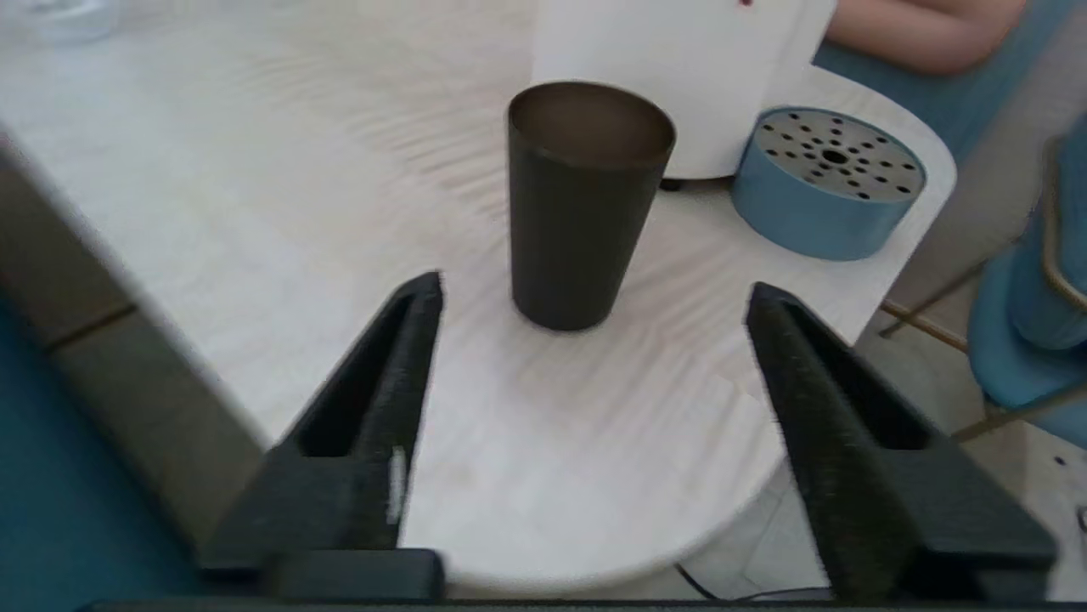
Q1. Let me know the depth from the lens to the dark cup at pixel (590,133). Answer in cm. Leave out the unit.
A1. 28.3

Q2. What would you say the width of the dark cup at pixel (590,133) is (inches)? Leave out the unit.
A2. 2.7

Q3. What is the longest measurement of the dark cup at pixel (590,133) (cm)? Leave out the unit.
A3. 13.1

